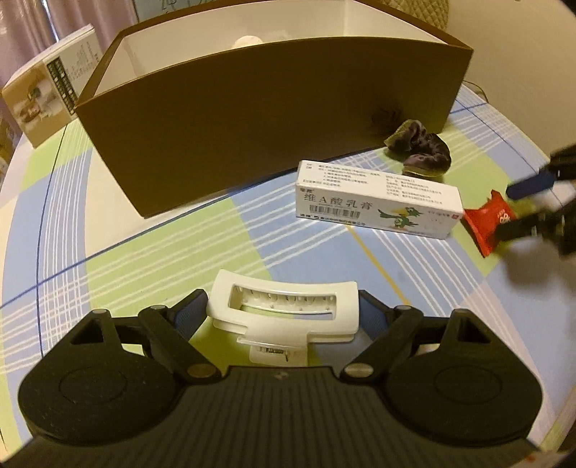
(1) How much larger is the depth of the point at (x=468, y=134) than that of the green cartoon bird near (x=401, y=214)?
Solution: ~3.6 inches.
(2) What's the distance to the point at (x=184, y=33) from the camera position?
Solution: ~10.9 inches.
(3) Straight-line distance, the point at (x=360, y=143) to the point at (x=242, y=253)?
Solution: ~5.9 inches.
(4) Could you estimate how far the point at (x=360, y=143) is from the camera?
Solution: ~9.4 inches.
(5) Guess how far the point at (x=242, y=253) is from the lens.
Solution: ~7.8 inches.
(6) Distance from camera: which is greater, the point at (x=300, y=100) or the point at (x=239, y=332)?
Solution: The point at (x=300, y=100).
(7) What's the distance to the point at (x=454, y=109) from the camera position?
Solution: ~12.0 inches.
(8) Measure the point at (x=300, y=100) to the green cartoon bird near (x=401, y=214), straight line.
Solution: ~4.3 inches.
